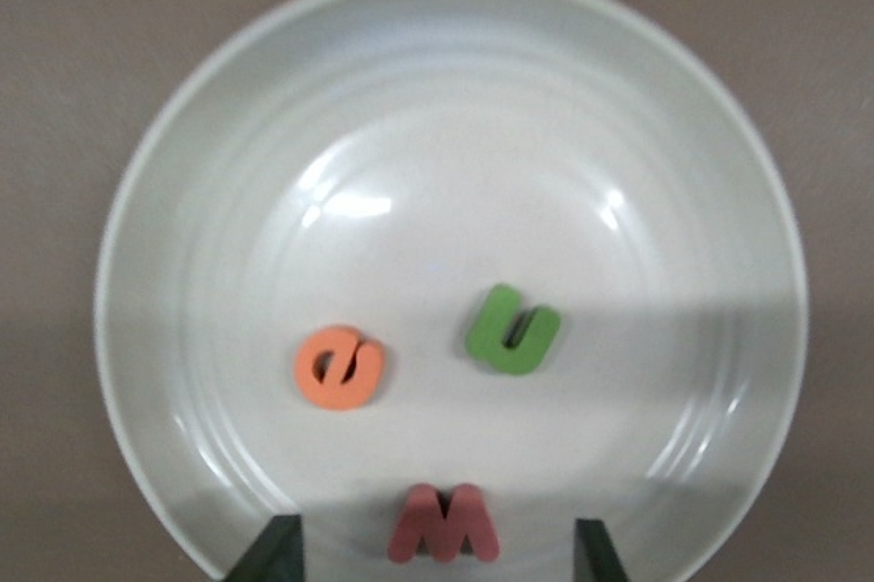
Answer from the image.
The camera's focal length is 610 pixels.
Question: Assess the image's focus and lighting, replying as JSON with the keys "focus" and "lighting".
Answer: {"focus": "slightly soft", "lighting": "indoor light with bright reflections and soft shadows"}

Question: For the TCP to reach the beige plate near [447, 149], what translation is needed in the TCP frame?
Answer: 1 mm to the right, then 109 mm up, then 30 mm forward.

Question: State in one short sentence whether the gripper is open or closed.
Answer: The gripper is open.

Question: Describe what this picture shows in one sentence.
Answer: Three letter-shaped pieces, one orange, one green and one red, lie in a round, pale, shiny dish on a brown surface, with dark gripper tips at the bottom edge.

